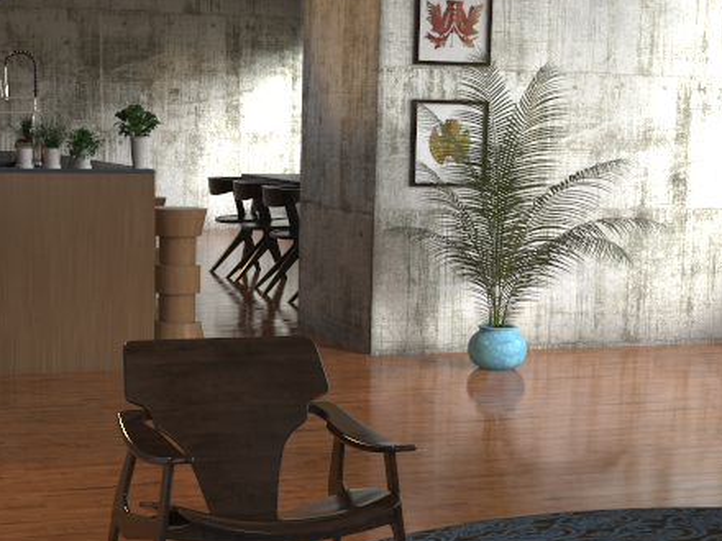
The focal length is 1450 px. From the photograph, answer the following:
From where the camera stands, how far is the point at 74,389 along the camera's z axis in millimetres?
8378

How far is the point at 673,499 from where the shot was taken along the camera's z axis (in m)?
6.27

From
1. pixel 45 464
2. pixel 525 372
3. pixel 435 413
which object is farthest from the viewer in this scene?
pixel 525 372

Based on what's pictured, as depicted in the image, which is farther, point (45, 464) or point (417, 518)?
point (45, 464)

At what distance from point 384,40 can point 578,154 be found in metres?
1.66

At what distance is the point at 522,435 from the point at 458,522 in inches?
68.6

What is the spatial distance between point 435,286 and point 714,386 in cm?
202

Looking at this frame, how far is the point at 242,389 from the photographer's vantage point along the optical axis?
517cm

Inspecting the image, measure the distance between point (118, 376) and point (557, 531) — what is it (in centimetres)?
389

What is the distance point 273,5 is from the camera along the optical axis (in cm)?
2098

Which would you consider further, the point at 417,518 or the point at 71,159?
the point at 71,159

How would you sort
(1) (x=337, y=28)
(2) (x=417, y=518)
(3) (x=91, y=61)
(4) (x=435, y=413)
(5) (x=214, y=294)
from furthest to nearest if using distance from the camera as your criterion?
(3) (x=91, y=61) > (5) (x=214, y=294) > (1) (x=337, y=28) > (4) (x=435, y=413) > (2) (x=417, y=518)

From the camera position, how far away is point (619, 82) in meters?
10.4

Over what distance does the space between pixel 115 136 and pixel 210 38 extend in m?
1.96

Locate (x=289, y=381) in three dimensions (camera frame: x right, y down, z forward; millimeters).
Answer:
(-258, 399, 5216)

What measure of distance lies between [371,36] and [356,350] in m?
2.14

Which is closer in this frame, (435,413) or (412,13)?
(435,413)

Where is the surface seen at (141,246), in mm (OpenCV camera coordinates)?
(-1365, -148, 9005)

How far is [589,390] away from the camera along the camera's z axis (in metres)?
8.79

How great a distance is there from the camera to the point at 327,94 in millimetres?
10600

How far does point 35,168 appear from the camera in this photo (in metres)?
8.84

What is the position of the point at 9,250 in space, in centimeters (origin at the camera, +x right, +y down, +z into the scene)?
(-213, -12, 870)

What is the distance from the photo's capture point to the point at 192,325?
993cm
